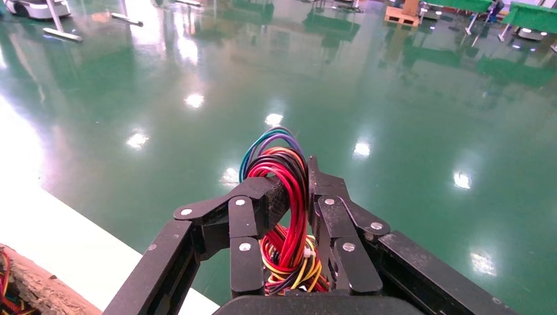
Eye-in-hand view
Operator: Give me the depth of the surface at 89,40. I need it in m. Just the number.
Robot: 3.028
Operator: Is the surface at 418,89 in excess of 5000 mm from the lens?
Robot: no
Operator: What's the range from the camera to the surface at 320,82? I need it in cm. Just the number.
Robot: 282.2
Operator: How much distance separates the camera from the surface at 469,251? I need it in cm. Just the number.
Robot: 145.6
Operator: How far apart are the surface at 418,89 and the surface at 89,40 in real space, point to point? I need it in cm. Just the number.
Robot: 351.7
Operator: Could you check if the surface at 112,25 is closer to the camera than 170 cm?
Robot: no
